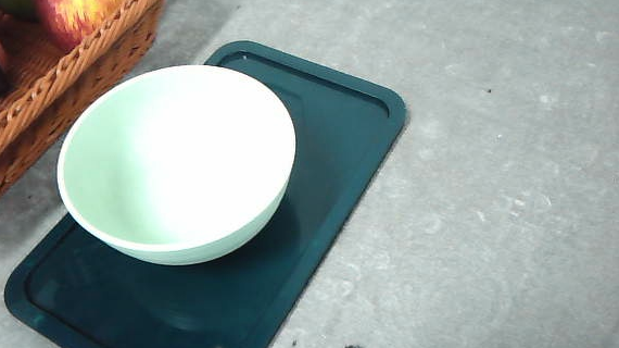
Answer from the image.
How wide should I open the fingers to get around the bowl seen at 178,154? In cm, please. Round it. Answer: 13
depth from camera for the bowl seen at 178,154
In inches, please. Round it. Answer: 13
